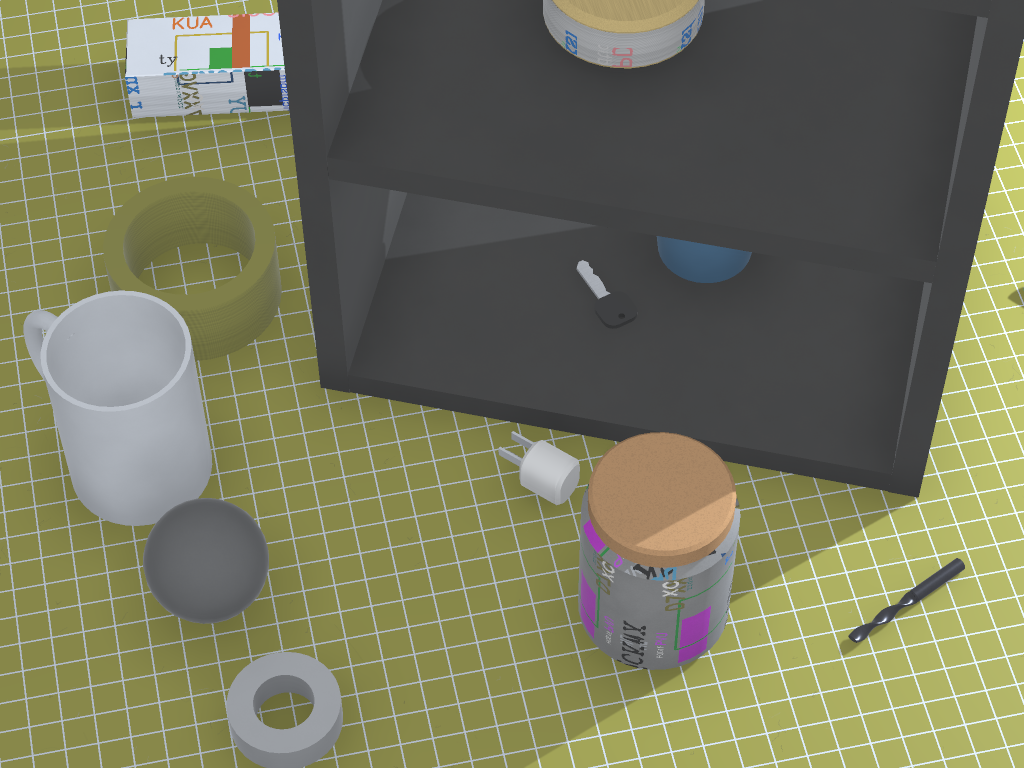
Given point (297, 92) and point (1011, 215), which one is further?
point (1011, 215)

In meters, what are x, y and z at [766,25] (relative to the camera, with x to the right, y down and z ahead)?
(0.134, -0.189, 1.346)

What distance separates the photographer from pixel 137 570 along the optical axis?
139.2 cm

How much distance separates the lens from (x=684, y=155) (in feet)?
4.243

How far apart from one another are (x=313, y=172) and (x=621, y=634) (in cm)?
28.8

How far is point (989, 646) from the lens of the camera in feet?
4.467

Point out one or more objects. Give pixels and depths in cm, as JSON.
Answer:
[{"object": "plug", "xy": [545, 469], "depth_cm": 139.6}]

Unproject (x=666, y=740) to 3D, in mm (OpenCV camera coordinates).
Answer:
(81, 186, 1330)

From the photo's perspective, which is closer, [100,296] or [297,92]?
[297,92]

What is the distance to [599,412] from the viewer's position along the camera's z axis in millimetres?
1431

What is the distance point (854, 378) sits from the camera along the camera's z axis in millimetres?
1444

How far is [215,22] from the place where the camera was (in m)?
1.577

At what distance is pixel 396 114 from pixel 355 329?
0.574 ft

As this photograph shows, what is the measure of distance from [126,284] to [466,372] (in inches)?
7.85

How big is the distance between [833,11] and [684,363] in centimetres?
22.3

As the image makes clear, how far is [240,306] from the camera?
1450 mm

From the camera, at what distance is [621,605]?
1.304 m

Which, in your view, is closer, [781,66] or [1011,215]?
[781,66]
